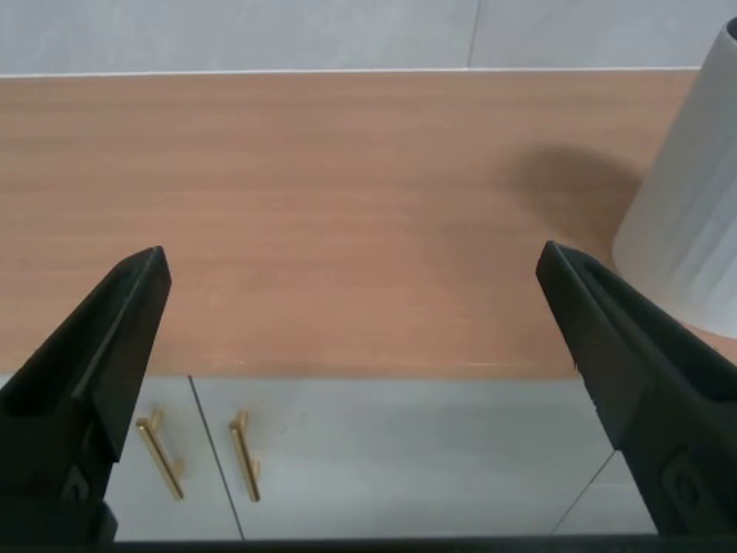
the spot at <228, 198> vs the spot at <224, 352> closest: the spot at <224, 352>
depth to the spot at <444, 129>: 67.6 cm
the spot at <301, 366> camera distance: 36.4 cm
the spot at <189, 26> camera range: 76.2 cm
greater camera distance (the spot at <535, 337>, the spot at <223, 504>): the spot at <223, 504>
